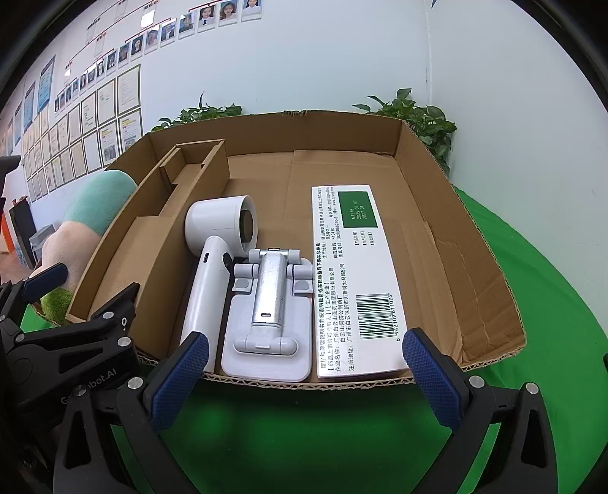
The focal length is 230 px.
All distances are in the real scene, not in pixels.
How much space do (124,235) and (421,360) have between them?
273 mm

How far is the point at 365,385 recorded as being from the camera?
113mm

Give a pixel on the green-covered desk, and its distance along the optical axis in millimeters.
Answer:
(304, 426), 130 millimeters

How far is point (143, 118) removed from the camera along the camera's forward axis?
1.004m

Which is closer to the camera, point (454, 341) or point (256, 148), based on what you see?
point (454, 341)

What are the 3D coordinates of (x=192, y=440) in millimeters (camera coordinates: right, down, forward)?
(-78, 126, 113)

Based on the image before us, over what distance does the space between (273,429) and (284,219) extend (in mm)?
208

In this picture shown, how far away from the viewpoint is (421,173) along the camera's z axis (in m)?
0.258

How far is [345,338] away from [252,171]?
28.4 cm

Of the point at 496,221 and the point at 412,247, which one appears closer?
the point at 412,247

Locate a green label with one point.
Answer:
[358, 209]

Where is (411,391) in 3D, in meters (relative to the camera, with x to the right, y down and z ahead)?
(0.084, 0.101, 0.145)

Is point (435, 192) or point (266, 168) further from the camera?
point (266, 168)

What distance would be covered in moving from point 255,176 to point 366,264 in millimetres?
230

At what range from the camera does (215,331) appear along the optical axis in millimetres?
159

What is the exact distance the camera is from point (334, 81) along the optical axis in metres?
0.870

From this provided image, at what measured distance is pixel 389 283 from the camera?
6.16 inches

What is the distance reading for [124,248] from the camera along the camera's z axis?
178mm

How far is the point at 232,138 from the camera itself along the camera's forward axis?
34.0 cm
